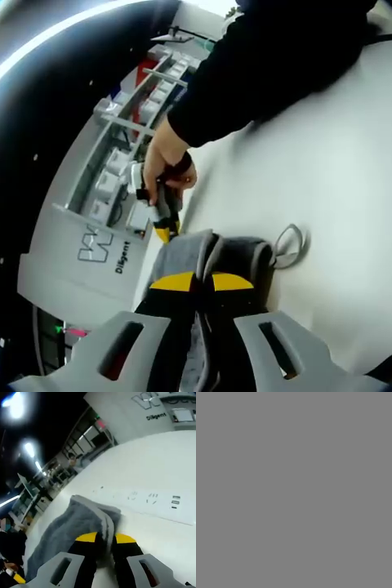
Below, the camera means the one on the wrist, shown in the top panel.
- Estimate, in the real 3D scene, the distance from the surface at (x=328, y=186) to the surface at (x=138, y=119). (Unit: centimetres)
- 329.0 centimetres
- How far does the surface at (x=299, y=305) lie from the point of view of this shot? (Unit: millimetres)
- 78 millimetres
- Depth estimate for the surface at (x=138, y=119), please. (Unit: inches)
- 112.2 inches
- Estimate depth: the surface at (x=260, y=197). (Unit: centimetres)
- 16.5 centimetres
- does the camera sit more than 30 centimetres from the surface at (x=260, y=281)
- no
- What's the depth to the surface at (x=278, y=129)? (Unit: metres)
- 0.170 metres
